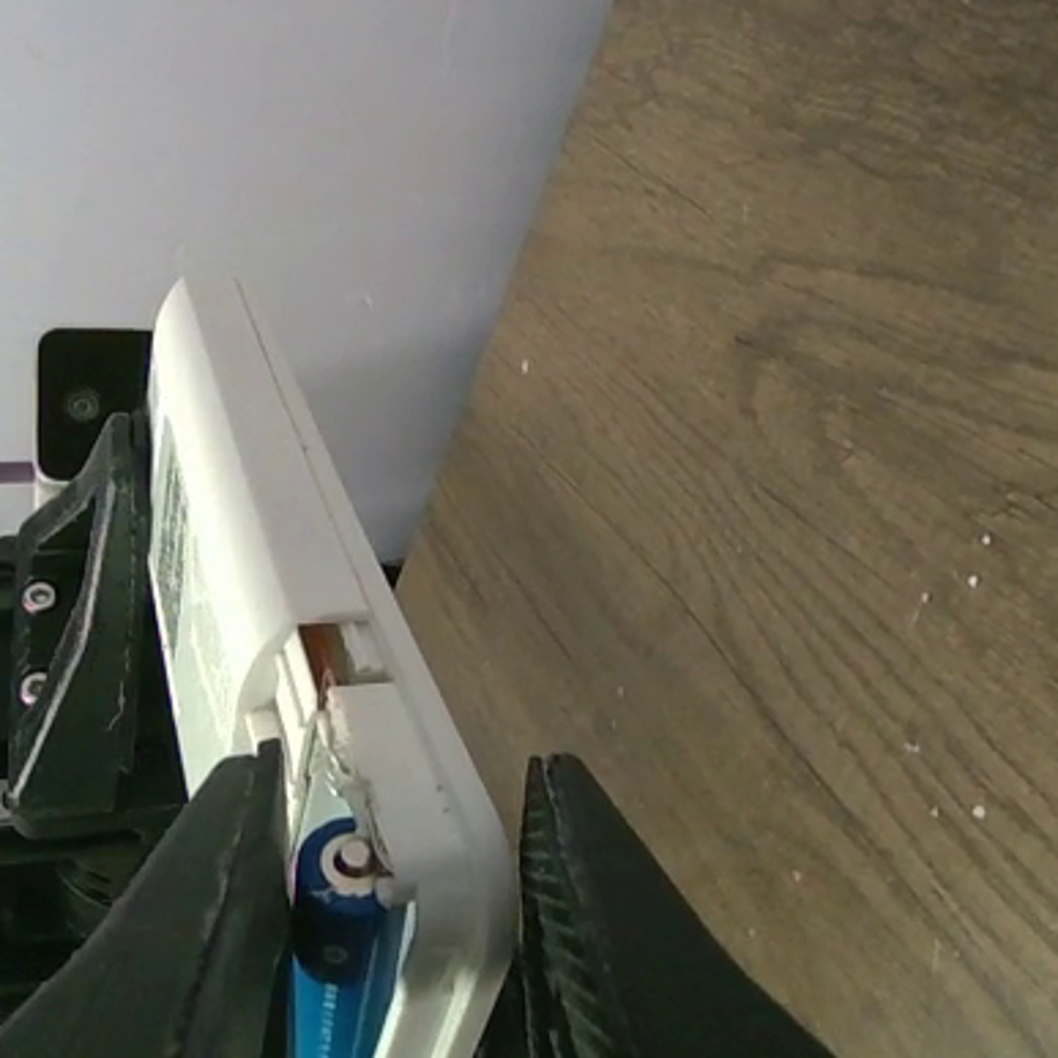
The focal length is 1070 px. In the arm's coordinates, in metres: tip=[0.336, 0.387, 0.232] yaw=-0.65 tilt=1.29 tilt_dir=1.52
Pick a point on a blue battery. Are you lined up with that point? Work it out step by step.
Blue battery: at (345, 933)
Going straight down, the gripper lands at: (452, 819)
Gap right in the picture ≈ -0.004 m
Gap up in the picture ≈ -0.009 m
Picture right, in the arm's axes = (cos(yaw), sin(yaw)) = (cos(-0.65), sin(-0.65)) = (0.796, -0.605)
Picture up, in the arm's axes = (-sin(yaw), cos(yaw)) = (0.605, 0.796)
Move = gap right × picture right + gap up × picture up = -0.004 × (0.796, -0.605) + (-0.009) × (0.605, 0.796) = (-0.009, -0.005) m
Target = tip + move = (0.336, 0.387) + (-0.009, -0.005) = (0.327, 0.382) m
Distance to move = √((-0.009)² + (-0.005)²) = 0.010 m
Lined up (within 0.02 m)? 0.010 < 0.02, so yes
